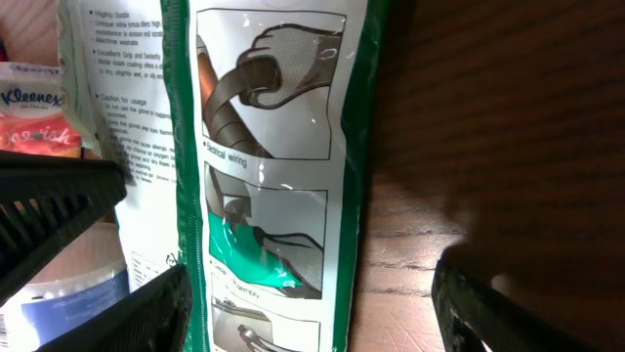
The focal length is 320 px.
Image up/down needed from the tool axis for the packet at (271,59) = Up.
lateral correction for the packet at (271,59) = 9 millimeters left.
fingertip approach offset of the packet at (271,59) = 13 millimeters.
